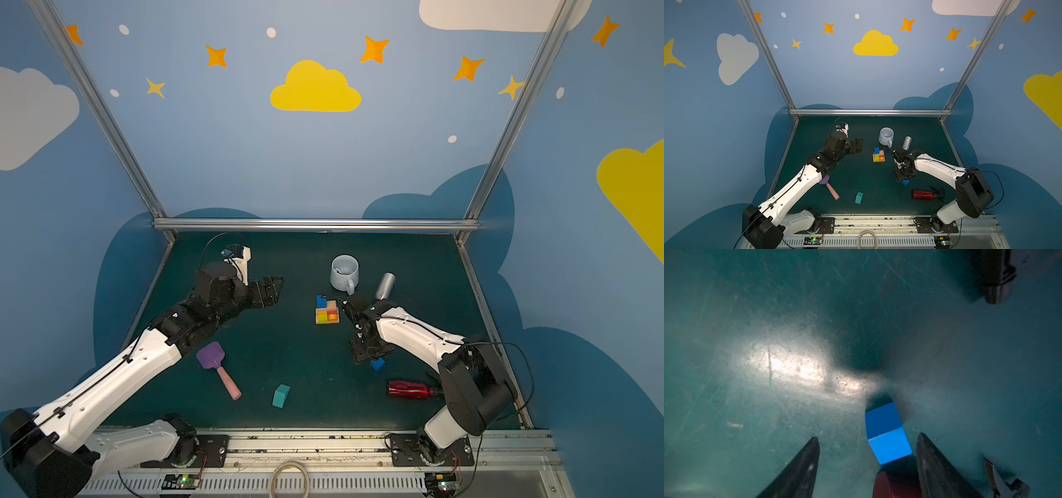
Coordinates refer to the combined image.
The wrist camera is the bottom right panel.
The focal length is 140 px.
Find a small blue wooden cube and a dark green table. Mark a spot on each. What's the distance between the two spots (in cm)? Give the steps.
Small blue wooden cube: pixel (887, 432), depth ≈ 10.7 cm
Dark green table: pixel (772, 313), depth ≈ 10.1 cm
Offset in the image plane ≈ 11.8 cm
Depth offset = 10.7 - 10.1 = 0.6 cm
Straight-line distance = √(offset in the image plane² + depth offset²) = √(11.8² + 0.6²) = 11.8 cm
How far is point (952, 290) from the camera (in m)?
0.103
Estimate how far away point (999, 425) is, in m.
0.152
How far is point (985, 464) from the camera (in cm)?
17.0
